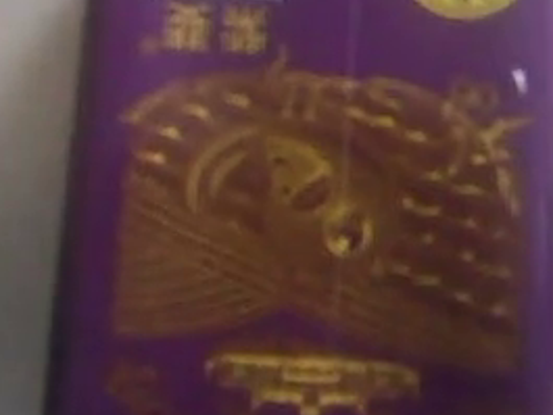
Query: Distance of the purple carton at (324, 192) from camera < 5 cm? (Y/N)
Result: N
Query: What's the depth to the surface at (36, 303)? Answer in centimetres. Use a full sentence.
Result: As far as I can tell, the surface at (36, 303) is 13.2 cm from the camera.
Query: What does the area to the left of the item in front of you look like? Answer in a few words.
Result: A plain, blurry grey surface.
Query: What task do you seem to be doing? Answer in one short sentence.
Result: I seem to be looking closely at a decorated box, perhaps to inspect or handle it.
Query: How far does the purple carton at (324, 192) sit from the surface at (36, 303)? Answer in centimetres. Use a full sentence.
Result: Measured in 3D, the distance from the surface at (36, 303) to the purple carton at (324, 192) is 5.0 cm.
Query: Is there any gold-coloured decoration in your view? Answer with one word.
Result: Yes
